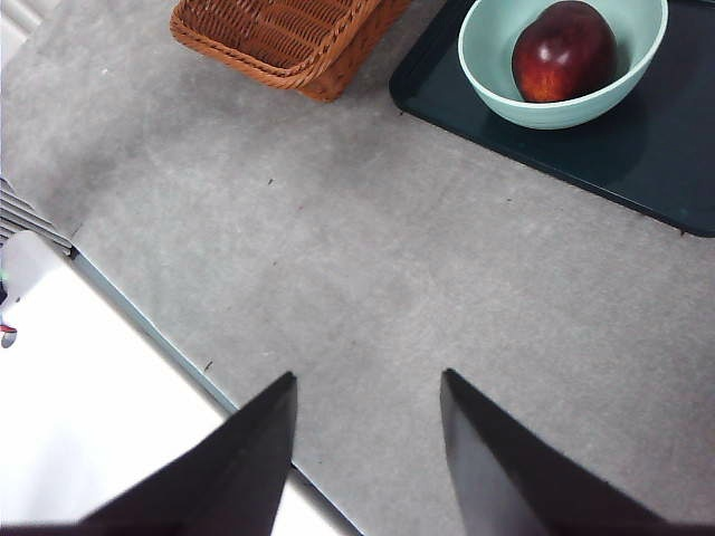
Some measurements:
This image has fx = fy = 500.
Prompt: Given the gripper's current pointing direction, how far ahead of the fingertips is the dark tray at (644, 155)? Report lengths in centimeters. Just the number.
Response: 21.9

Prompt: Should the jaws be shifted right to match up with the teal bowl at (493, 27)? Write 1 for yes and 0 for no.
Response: 1

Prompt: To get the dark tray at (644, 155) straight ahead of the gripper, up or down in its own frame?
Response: up

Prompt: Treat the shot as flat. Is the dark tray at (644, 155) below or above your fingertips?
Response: above

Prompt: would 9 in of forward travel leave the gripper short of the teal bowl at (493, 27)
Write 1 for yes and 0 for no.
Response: 1

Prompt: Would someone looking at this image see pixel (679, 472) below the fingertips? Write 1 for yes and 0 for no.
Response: 1

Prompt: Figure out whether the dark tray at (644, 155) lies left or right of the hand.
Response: right

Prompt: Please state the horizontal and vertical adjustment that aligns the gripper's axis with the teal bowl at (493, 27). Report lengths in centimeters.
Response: right: 8.8 and up: 10.0

